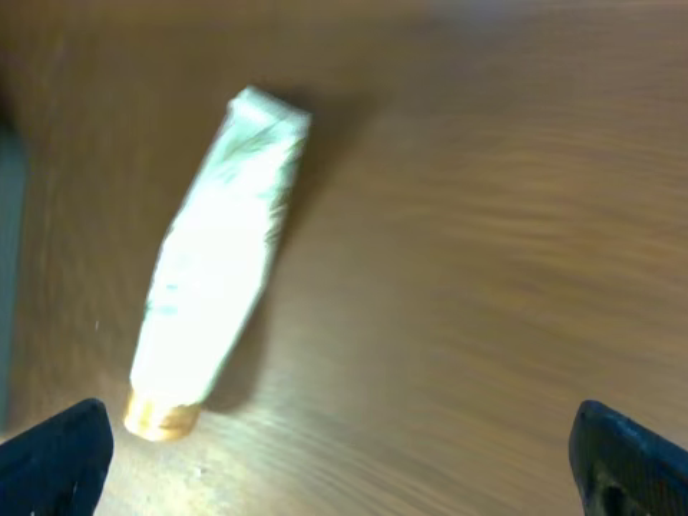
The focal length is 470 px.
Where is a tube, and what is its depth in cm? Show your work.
Position in the image: (212, 265)
Endpoints: (160, 247), (263, 288)
Span in the image = sqrt((263 - 160)**2 + (288 - 247)**2) = 111 px
Actual span ~ 6.7 cm
Distance = focal length * actual span / span in the image = 470 * 6.7 / 111 = 28.4 cm
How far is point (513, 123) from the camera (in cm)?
21.3
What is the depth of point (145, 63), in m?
0.351
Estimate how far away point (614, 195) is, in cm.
19.3
